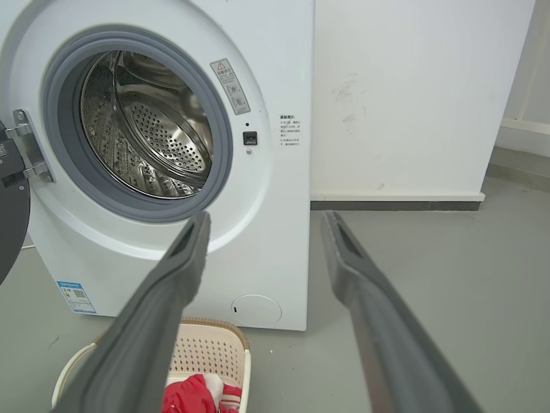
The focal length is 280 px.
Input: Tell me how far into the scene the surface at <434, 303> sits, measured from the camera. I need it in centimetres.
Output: 76cm
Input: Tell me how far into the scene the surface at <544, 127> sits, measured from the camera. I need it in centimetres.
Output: 136cm
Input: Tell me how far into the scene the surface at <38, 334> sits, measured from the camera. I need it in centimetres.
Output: 71cm
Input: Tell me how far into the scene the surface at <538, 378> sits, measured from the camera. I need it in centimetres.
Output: 58cm
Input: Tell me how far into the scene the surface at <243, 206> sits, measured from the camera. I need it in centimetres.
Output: 52cm
